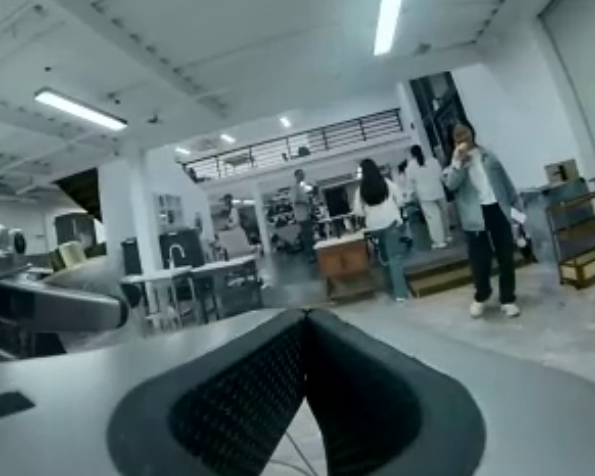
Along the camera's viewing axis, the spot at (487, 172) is 2.048 m out.
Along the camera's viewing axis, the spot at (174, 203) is 4.813 m out.
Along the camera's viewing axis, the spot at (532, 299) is 2.251 m out.
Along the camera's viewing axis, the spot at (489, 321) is 2.221 m out.
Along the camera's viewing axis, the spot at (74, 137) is 3.589 m out.
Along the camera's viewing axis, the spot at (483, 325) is 2.189 m out.
